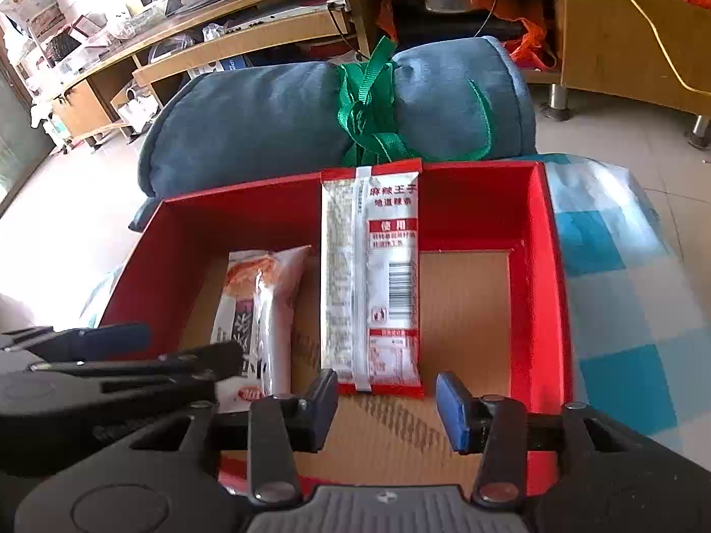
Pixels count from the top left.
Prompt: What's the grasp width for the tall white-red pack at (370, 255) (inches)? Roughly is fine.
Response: Approximately 2 in

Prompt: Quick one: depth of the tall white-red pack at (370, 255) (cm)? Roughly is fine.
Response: Approximately 21 cm

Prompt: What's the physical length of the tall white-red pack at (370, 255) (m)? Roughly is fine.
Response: Approximately 0.13 m

